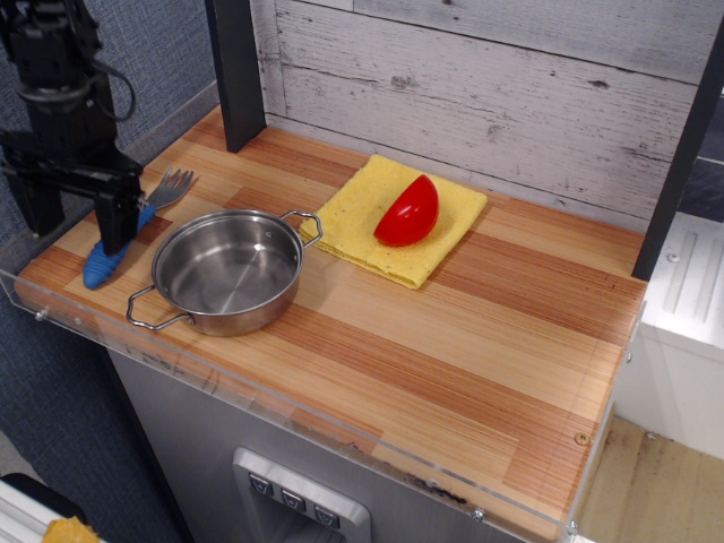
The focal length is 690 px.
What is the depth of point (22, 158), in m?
0.439
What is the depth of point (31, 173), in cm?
44.1
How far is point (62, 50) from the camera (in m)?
0.379
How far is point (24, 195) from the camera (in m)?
0.443
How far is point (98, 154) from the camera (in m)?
0.430
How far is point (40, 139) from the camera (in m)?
0.415
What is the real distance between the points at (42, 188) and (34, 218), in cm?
2.1
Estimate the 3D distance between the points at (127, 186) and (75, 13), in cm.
10.5
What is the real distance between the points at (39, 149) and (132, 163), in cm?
5.7
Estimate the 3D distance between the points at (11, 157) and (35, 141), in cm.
4.0
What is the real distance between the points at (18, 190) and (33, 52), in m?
0.102
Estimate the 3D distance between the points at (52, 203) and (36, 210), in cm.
1.5
